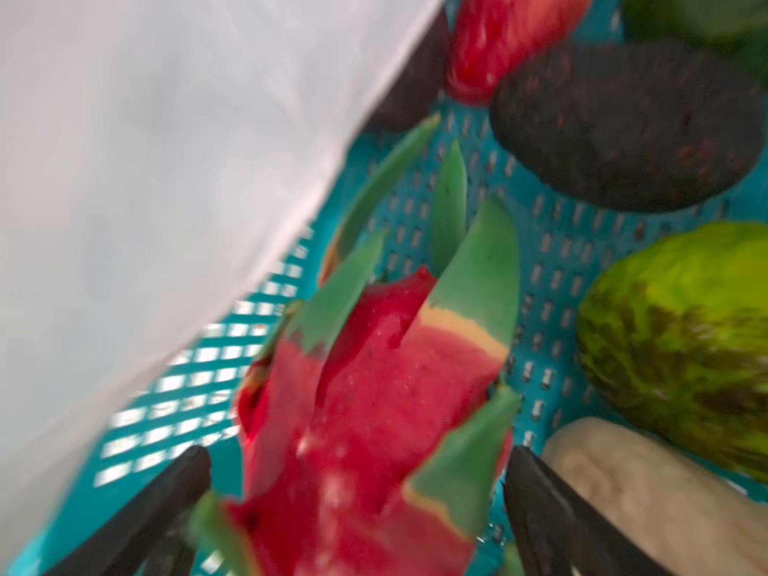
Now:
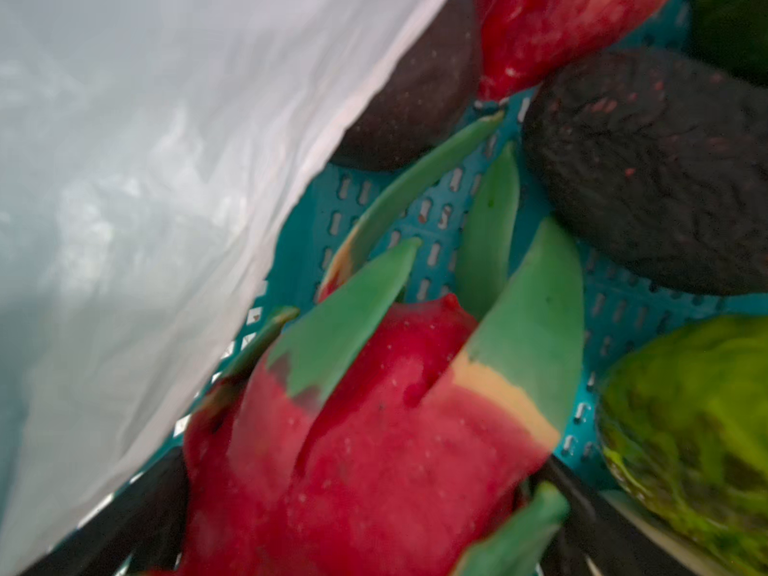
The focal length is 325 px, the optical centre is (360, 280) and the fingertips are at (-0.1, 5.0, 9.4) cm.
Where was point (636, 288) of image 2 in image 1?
[606, 228]
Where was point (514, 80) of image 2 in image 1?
[494, 86]
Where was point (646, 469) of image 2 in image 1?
[606, 356]
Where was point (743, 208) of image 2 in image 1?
[645, 121]
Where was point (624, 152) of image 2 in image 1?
[554, 109]
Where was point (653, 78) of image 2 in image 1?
[562, 56]
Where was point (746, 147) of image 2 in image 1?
[634, 83]
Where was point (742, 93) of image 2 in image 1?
[628, 50]
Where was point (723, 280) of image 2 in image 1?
[660, 183]
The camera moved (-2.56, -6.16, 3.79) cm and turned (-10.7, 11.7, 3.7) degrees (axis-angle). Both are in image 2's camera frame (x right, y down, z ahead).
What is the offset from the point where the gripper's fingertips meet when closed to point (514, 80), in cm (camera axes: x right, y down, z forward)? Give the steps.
In image 1: (494, 86)
Lens distortion: small
Corrected for the turn = (494, 86) rotated by (10.7, -11.7, -3.7) degrees = (419, 1)
Shift in x = 419 - 514 = -95 px
Pixels from centre = 419 - 360 = 59 px
Depth = (focal length * move right - pixels from centre * move ahead) / shift = (325 * (-2.56) - 59 * 3.79) / (-95) = (-832 - 223.61) / (-95) = -1055.61 / (-95) = 11.1 cm
Right of the camera: about 5.3 cm
Down from the camera: about -6.3 cm
Offset = (right, down, depth) - fingertips = (5.3, -6.3, 11.1) - (-0.1, 5.0, 9.4) = (5.4, -11.3, 1.7) cm
Would the fingertips close on that exact spot? no
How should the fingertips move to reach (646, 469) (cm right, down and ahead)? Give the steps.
In image 1: (606, 356)
Lens distortion: small
Corrected for the turn = (606, 356) rotated by (10.7, -11.7, -3.7) degrees = (513, 277)
Shift in y = 277 - 469 = -192 px
Pixels from centre = 277 - 280 = -3 px
Depth = (focal length * move down - pixels from centre * move ahead) / shift = (325 * (-6.16) - (-3) * 3.79) / (-192) = (-2002 - (-11.37)) / (-192) = -1990.63 / (-192) = 10.4 cm
Right of the camera: about 9.2 cm
Down from the camera: about 5.7 cm
Offset = (right, down, depth) - fingertips = (9.2, 5.7, 10.4) - (-0.1, 5.0, 9.4) = (9.3, 0.7, 1.0) cm
Would the fingertips close on that exact spot? no
